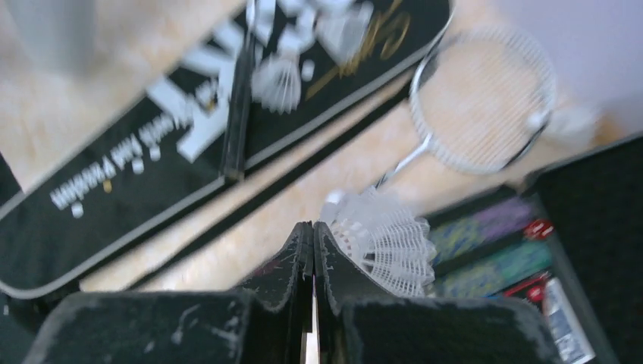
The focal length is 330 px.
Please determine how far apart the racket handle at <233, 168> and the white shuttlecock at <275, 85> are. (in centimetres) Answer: Approx. 13.2 cm.
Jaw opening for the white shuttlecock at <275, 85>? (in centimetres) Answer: Approx. 6.4 cm.
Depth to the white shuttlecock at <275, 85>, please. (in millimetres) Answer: Approx. 429 mm.
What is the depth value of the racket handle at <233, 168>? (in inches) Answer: Approx. 14.6 in.
